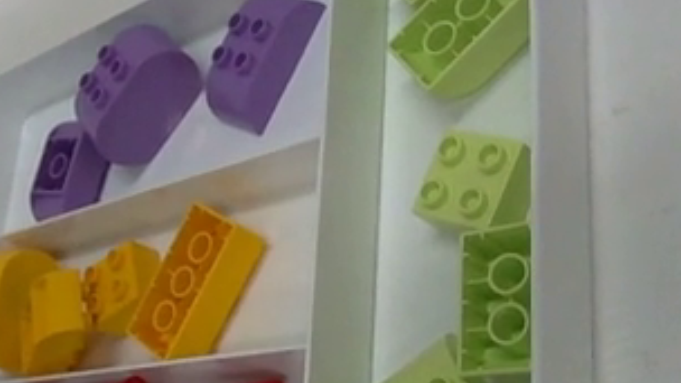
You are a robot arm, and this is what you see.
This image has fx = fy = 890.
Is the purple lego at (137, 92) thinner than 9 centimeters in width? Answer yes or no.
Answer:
yes
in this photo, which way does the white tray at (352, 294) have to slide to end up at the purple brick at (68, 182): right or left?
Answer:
left
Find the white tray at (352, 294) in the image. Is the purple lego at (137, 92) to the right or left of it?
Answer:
left
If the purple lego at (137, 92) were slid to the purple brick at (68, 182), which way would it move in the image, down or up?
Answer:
down
